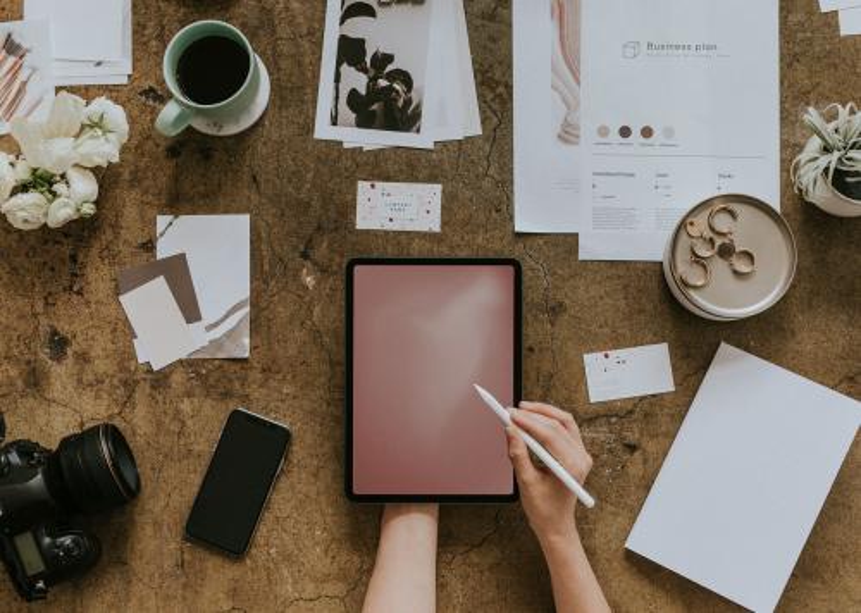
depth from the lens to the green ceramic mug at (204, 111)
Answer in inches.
43.5 in.
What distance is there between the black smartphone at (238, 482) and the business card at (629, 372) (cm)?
41.6 cm.
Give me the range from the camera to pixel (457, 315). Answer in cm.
112.7 cm.
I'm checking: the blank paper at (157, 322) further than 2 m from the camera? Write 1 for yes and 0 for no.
0
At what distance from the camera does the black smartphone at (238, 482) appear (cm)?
115.5 cm.
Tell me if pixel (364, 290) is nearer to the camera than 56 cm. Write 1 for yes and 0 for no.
0
